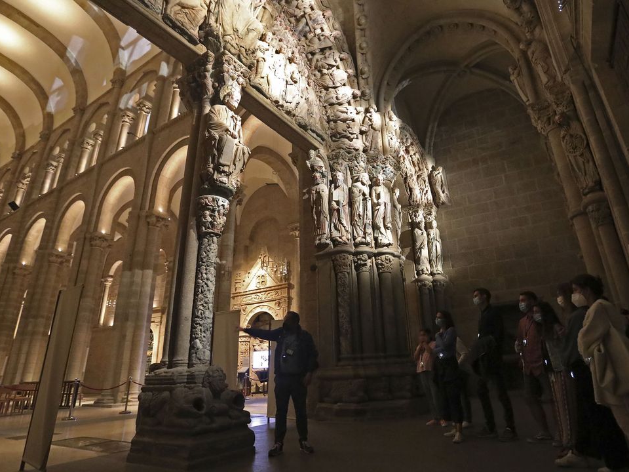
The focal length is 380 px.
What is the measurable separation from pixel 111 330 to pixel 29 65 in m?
12.4

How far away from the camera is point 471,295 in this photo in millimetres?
10857

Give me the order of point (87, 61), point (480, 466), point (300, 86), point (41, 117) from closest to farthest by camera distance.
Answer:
point (480, 466) → point (300, 86) → point (87, 61) → point (41, 117)

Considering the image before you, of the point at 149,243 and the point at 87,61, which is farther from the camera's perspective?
the point at 87,61

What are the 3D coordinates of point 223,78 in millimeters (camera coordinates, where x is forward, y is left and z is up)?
(4929, 1139, 1988)

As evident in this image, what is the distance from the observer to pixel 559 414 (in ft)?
9.43

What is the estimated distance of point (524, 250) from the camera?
34.9ft

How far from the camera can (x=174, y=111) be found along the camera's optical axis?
43.7 ft

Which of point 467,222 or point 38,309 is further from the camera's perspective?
point 38,309

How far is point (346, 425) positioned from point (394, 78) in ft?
27.0

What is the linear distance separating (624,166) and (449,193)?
26.6 feet

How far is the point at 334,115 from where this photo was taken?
795 cm

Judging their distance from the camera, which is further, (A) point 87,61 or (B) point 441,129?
(A) point 87,61

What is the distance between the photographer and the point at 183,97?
5.19 m

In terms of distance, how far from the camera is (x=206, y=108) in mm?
4848

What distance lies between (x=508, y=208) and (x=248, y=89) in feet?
28.7

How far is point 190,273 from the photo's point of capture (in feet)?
14.1

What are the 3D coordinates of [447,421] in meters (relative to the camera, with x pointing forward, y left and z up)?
(4.89, -1.73, -2.40)

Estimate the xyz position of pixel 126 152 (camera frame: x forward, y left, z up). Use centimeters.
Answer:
(1370, 652, 291)

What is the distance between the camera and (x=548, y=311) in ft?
9.37

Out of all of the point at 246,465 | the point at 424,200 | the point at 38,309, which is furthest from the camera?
the point at 38,309

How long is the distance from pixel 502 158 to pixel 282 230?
10.2 metres

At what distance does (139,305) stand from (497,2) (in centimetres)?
1187
